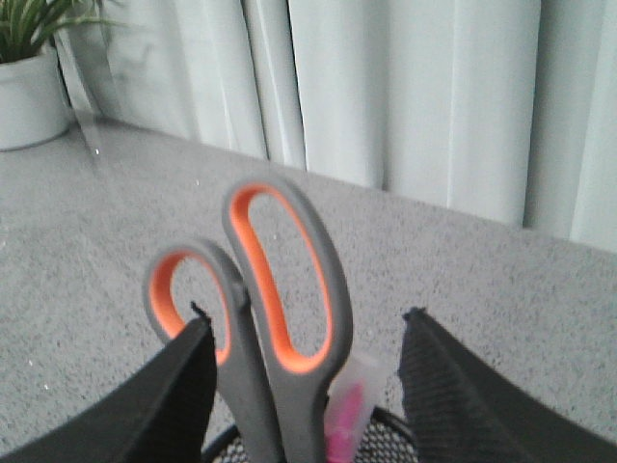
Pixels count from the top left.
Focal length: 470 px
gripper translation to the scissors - left by 0 inches, down by 1 inch, forward by 1 inch
